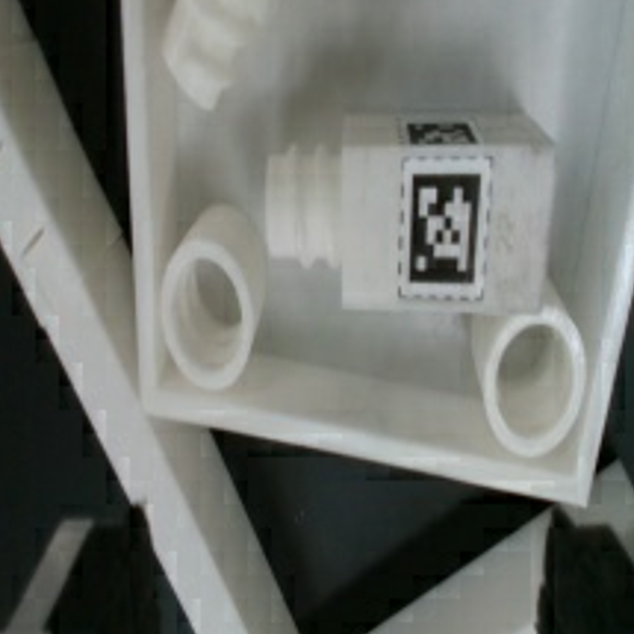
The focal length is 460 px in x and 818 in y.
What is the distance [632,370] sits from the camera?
0.183 meters

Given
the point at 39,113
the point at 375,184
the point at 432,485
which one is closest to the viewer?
the point at 375,184

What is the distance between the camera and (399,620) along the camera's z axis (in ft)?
0.700

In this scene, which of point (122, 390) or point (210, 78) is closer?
point (210, 78)

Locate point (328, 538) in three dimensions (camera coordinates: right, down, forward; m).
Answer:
(0.005, 0.057, 0.214)

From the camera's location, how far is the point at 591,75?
0.158 metres

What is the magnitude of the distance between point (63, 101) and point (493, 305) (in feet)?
0.540

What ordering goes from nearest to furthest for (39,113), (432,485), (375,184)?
(375,184) < (39,113) < (432,485)

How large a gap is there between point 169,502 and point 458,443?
0.368ft

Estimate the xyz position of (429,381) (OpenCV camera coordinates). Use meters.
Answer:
(0.046, 0.015, 0.190)

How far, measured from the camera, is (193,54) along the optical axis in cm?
14.5

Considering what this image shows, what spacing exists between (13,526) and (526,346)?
24.0 centimetres

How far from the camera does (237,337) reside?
177 mm

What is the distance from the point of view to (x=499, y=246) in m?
0.143

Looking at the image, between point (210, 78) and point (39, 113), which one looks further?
point (39, 113)

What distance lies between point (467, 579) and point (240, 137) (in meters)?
0.144

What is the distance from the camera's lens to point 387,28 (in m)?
0.161

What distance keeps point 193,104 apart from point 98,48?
0.123 ft

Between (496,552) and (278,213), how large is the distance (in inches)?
5.11

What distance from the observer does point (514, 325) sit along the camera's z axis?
0.153m

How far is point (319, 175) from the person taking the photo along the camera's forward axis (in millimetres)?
153

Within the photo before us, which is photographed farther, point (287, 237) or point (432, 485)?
point (432, 485)

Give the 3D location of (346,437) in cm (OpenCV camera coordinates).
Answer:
(1.1, 2.5, 17.1)
